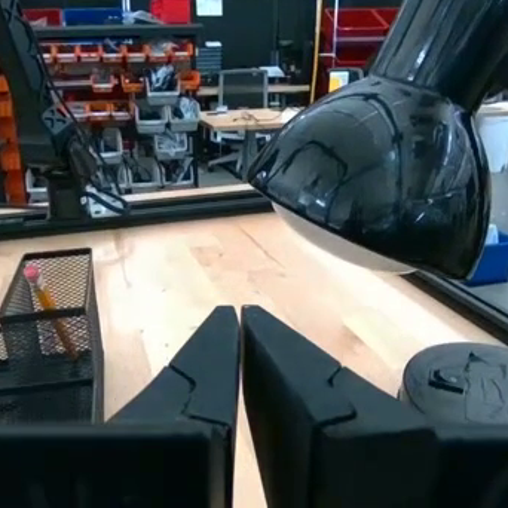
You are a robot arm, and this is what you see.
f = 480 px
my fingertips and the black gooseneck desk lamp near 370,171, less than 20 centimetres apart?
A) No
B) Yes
B
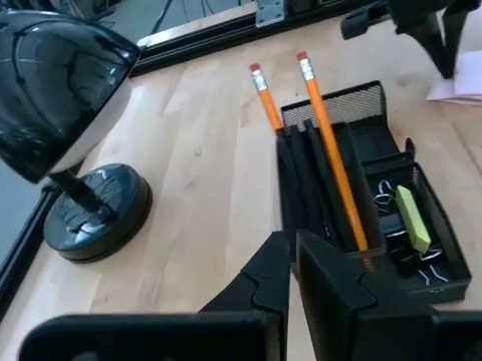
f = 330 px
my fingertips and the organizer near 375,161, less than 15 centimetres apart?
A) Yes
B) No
B
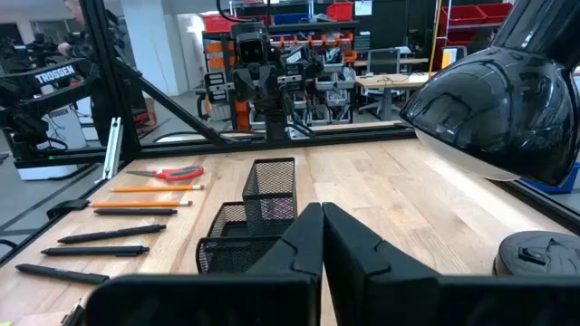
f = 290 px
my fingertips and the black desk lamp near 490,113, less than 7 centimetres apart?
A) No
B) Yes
A
